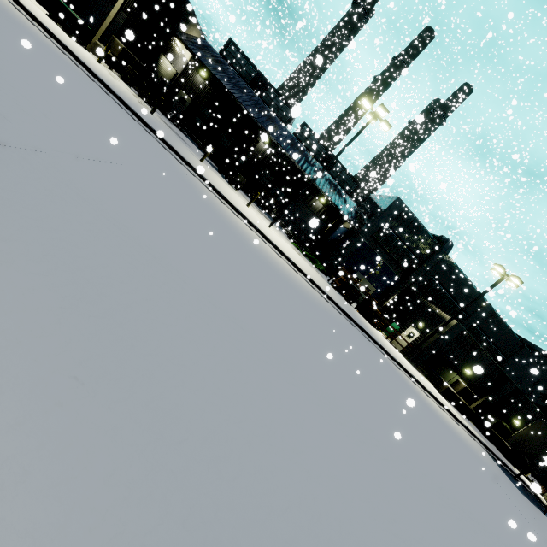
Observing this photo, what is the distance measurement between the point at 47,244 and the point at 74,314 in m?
0.98

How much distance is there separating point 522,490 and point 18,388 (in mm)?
28191

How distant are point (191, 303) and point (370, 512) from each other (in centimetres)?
379

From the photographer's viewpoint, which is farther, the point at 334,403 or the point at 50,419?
the point at 334,403

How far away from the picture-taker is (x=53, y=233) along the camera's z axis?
310 cm

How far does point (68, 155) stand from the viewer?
487 cm

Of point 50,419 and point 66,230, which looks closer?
point 50,419

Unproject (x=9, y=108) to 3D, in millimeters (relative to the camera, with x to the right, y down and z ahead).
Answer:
(-4368, -2726, 4531)

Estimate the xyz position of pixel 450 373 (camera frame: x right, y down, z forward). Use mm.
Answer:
(15107, 8554, 23297)

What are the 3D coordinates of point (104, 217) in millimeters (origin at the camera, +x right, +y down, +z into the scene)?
(-2594, -860, 4203)

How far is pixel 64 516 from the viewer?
1515 millimetres

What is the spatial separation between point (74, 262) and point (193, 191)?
26.9 ft

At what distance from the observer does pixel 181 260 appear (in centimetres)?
511

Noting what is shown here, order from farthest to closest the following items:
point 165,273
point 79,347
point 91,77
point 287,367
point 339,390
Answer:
point 91,77
point 339,390
point 287,367
point 165,273
point 79,347

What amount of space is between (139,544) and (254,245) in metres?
10.3

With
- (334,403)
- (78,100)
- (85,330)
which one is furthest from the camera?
(78,100)

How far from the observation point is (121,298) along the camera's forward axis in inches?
124

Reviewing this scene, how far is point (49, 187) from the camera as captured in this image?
3.69 meters

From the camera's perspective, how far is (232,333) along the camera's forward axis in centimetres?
447

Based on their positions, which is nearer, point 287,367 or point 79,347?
point 79,347

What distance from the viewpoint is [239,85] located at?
27531 mm

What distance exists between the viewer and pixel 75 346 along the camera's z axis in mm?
2303

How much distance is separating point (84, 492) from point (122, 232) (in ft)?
11.4
